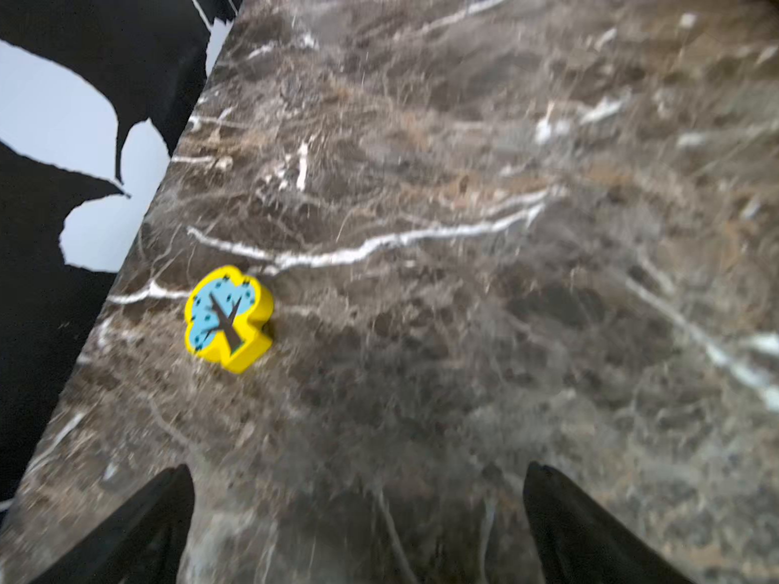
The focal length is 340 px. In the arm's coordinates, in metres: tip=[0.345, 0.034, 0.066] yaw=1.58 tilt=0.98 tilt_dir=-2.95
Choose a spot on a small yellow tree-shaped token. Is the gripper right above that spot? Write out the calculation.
Small yellow tree-shaped token: pixel (228, 325)
Going straight down, the gripper lands at: (395, 481)
Offset right in the image ≈ -0.083 m
Offset up in the image ≈ 0.070 m
Image right, in the arm's axes = (cos(yaw), sin(yaw)) = (cos(1.58), sin(1.58)) = (-0.009, 1.000)
Image up, in the arm's axes = (-sin(yaw), cos(yaw)) = (-1.000, -0.009)
Move = offset right × image right + offset up × image up = -0.083 × (-0.009, 1.000) + 0.070 × (-1.000, -0.009) = (-0.069, -0.084) m
Goal = tip + move = (0.345, 0.034) + (-0.069, -0.084) = (0.276, -0.050) m
Length of the move = √((-0.069)² + (-0.084)²) = 0.109 m
Lined up (within 0.02 m)? 0.109 ≥ 0.02, so no
